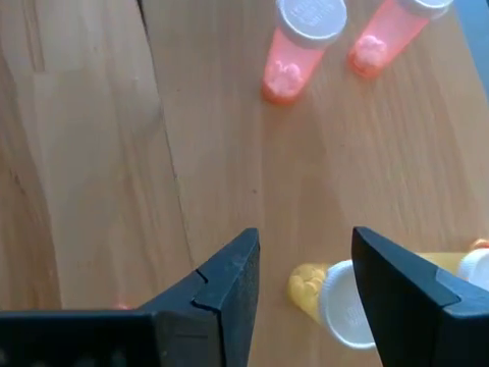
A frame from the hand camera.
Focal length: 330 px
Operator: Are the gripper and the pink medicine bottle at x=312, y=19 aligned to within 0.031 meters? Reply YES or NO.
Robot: NO
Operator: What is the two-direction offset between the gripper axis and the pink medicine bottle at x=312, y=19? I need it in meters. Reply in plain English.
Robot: The alignment correction needed for the pink medicine bottle at x=312, y=19 in the gripper frame is 0.002 meters right and 0.070 meters up.
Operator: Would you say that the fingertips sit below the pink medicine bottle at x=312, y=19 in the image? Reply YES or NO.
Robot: YES.
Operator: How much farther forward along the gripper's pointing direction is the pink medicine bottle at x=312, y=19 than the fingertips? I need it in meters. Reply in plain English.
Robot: The axial distance from the jaws to the pink medicine bottle at x=312, y=19 is 0.041 meters.
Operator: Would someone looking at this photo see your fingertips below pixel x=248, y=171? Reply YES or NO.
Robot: YES.
